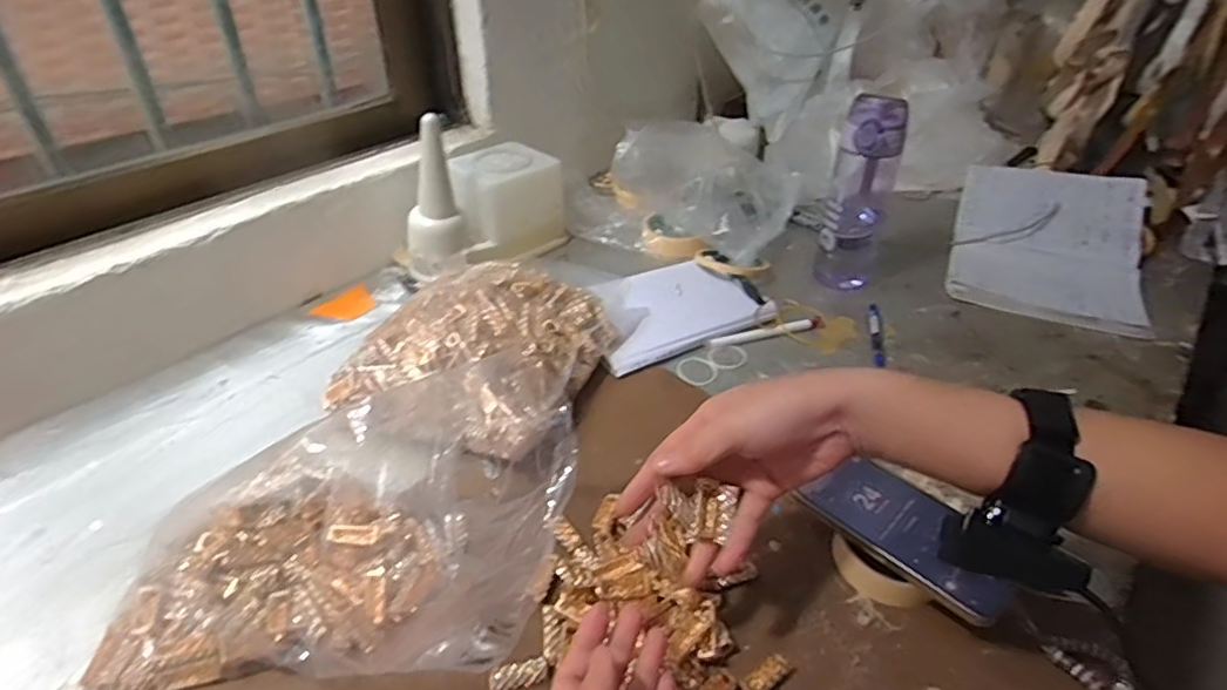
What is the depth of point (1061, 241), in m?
0.826
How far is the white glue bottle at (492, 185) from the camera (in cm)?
82.5
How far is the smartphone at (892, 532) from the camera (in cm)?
49.1
